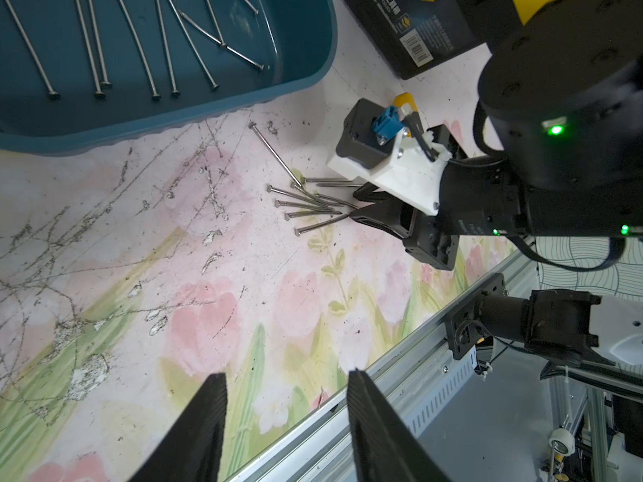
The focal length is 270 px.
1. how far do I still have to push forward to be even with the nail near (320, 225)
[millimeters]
around 195 mm
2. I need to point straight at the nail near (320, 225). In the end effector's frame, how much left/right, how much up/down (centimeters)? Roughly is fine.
right: 4 cm / down: 3 cm
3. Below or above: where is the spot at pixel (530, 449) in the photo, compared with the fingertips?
below
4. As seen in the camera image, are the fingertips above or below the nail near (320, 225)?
below
